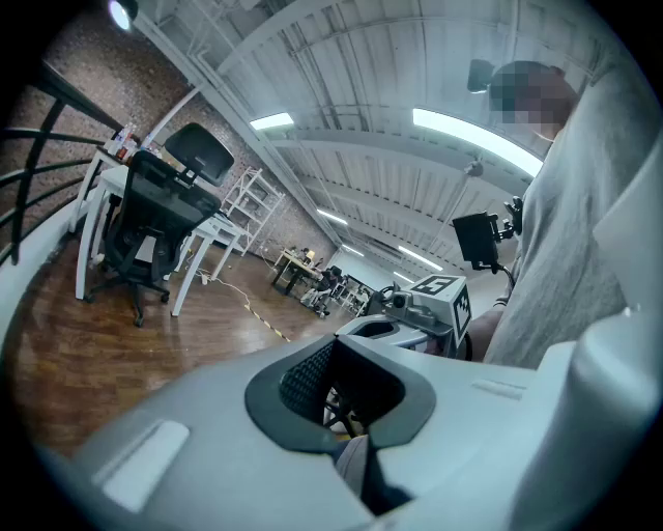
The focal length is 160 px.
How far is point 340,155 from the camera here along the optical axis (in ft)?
8.87

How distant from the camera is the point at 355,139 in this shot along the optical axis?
1.90 meters

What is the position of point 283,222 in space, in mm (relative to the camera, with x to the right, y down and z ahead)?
(-1622, -1370, 4934)

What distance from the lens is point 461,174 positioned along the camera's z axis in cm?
130.4

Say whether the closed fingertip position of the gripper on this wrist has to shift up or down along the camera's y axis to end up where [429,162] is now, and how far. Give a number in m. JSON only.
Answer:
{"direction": "up", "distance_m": 1.239}

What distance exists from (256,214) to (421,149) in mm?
3996

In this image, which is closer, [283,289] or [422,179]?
[422,179]

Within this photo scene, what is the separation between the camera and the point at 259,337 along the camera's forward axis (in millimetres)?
1400

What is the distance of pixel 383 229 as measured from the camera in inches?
183.09

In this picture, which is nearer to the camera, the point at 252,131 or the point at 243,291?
the point at 243,291

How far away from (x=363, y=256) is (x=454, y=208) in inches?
125.03

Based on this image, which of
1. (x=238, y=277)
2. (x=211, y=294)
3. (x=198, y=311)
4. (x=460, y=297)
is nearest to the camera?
(x=460, y=297)

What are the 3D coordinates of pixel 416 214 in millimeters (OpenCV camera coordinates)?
(1744, -1033, 2937)

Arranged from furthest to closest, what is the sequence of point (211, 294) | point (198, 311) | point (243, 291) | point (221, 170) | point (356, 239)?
point (356, 239) > point (243, 291) > point (211, 294) > point (198, 311) > point (221, 170)

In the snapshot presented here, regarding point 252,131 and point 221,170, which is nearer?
point 221,170

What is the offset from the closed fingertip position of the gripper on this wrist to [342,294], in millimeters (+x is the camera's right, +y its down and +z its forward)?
(303, 908, 4834)

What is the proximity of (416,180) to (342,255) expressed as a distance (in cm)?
340.8

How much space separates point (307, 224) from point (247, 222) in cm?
228.0

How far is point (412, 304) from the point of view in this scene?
0.18m

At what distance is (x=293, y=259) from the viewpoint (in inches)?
125.09

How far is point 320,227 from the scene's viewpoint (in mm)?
5995

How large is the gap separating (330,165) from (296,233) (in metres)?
2.97

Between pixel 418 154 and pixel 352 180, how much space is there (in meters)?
1.96

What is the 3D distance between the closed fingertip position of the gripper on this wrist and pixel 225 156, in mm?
833

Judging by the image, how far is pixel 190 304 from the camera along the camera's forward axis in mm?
1103

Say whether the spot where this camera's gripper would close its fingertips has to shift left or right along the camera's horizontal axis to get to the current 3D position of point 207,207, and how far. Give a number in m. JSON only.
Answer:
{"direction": "left", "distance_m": 0.670}

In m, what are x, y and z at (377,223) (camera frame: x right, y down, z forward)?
(1.337, -1.208, 4.486)
